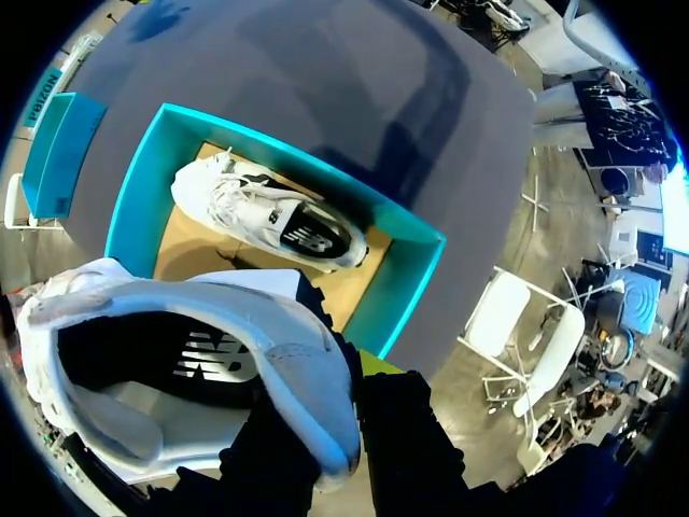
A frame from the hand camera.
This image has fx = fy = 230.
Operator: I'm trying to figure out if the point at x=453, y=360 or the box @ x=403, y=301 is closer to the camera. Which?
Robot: The box @ x=403, y=301.
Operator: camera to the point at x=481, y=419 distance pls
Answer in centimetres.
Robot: 162.6 cm.
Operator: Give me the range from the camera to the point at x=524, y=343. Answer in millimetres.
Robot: 1515 mm.
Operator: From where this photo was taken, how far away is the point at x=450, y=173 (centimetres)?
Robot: 36.1 cm.
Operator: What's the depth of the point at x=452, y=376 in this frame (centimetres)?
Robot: 141.1 cm.
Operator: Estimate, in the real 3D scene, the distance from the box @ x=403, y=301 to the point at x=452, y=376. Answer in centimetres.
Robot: 160.1 cm.
